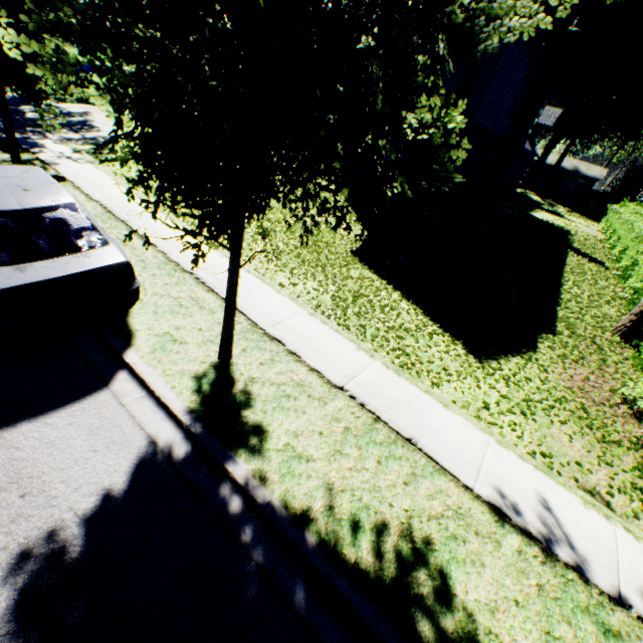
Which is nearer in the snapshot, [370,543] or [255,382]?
[370,543]

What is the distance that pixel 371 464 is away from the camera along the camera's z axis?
4.19 m

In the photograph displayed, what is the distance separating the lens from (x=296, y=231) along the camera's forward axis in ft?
33.3

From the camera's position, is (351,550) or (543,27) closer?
(543,27)

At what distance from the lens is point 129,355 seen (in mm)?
4594

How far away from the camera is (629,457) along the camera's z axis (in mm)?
5793

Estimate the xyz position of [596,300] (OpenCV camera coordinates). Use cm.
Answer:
(887, -67, 1038)

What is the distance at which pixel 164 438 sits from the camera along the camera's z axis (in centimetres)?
388

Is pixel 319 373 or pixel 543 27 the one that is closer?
pixel 543 27

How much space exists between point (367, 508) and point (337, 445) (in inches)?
32.7

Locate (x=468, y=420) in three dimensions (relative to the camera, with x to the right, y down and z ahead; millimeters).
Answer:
(2443, 1642, 5336)

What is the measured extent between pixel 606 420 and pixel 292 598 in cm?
693

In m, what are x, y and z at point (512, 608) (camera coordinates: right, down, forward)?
(1.96, 2.93, 3.29)

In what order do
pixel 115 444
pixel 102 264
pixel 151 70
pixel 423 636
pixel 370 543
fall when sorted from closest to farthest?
1. pixel 151 70
2. pixel 423 636
3. pixel 370 543
4. pixel 115 444
5. pixel 102 264

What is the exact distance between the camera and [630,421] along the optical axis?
21.6 feet

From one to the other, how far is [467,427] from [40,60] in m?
10.9

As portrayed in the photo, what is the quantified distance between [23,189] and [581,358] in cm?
1106

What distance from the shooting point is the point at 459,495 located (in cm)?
416

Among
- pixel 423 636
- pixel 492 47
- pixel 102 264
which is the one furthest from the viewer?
pixel 102 264

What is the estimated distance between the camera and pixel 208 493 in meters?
3.52

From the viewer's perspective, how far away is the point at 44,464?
10.9 feet

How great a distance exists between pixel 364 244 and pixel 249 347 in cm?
637

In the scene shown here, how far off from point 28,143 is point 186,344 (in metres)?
10.9
